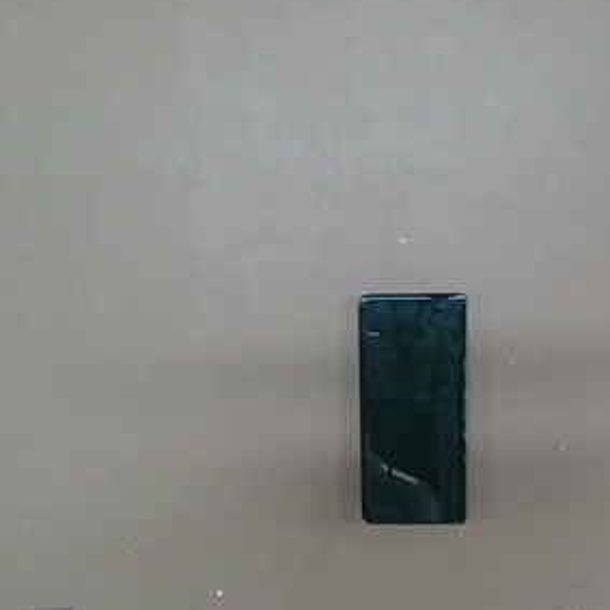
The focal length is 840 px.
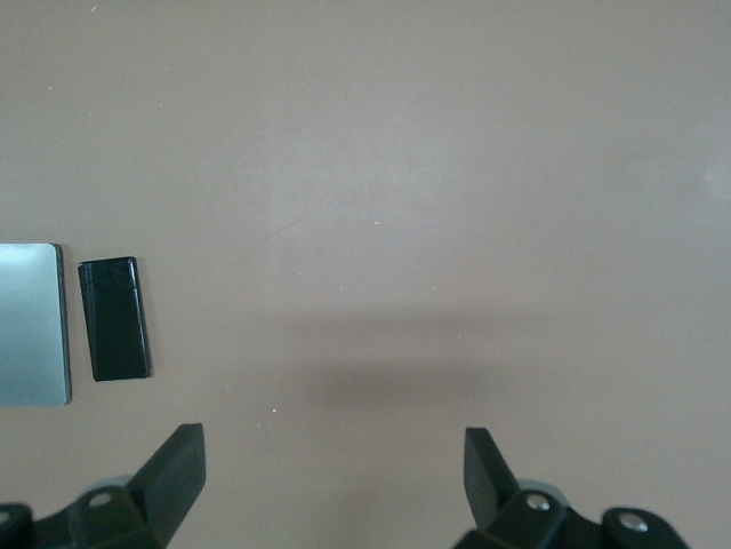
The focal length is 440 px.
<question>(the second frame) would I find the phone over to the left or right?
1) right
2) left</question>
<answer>2)</answer>
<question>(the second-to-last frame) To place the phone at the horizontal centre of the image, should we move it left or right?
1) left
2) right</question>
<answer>1)</answer>
